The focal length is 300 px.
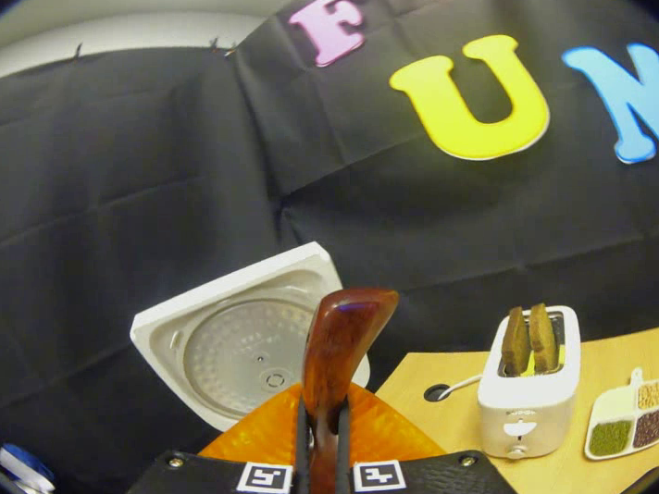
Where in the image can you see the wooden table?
(652, 344)

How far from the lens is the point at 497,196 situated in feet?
1.980

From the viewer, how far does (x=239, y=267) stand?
3.186 ft

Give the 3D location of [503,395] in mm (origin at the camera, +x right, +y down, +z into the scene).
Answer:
(206, 194, 266)

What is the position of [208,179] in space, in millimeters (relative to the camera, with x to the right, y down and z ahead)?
(-422, -271, 972)

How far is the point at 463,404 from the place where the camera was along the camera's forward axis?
1.504ft

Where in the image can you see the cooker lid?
[242, 344]

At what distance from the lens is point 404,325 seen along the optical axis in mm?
845

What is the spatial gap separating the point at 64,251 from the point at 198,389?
0.636 m

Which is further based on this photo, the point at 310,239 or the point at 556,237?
the point at 310,239

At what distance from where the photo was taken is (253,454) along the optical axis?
0.238ft

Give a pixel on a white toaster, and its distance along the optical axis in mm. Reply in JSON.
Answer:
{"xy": [528, 387], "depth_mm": 253}

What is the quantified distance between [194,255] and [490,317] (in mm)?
887

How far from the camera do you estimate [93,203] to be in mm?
684

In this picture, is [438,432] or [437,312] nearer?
[438,432]

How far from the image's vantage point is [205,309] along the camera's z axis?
372 millimetres

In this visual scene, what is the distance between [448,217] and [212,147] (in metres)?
0.863

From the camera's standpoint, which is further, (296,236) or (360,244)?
(296,236)

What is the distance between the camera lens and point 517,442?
24.6 cm

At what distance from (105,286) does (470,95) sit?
110.3 cm
